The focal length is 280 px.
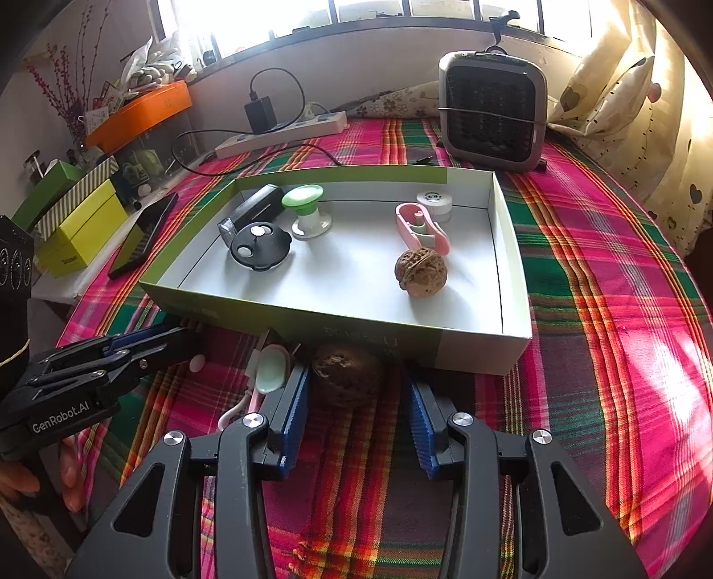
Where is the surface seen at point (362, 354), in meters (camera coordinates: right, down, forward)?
(0.003, 0.023, 0.112)

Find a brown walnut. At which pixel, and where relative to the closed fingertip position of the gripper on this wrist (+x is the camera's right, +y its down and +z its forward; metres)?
[348, 379], offset (-0.004, -0.005, -0.024)

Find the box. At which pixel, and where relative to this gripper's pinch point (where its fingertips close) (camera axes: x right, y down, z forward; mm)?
[513, 267], offset (80, -52, -5)

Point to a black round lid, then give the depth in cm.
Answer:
[261,245], 18.3 cm

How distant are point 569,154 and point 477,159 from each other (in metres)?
0.223

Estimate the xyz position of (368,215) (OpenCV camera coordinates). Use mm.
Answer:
(11, -66, 212)

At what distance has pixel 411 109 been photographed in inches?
15.63

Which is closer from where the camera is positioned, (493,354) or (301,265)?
(493,354)

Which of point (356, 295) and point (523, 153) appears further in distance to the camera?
point (523, 153)

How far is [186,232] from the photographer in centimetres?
19.5

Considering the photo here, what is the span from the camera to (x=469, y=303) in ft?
0.474

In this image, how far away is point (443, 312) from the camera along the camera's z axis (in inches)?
5.67

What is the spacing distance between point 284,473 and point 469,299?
12.7cm

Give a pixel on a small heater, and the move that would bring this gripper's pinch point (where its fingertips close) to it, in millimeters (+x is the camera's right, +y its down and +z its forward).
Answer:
[493,112], offset (138, -224, 72)

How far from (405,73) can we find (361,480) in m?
0.592

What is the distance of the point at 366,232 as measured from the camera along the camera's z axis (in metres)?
0.198

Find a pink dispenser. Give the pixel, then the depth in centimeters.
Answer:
[421,227], 17.2 centimeters

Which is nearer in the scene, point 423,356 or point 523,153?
point 423,356

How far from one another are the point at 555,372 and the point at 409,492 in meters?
0.094

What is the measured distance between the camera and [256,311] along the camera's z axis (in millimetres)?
126

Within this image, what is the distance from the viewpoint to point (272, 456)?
0.217 ft

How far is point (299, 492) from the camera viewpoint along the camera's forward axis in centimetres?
9.7
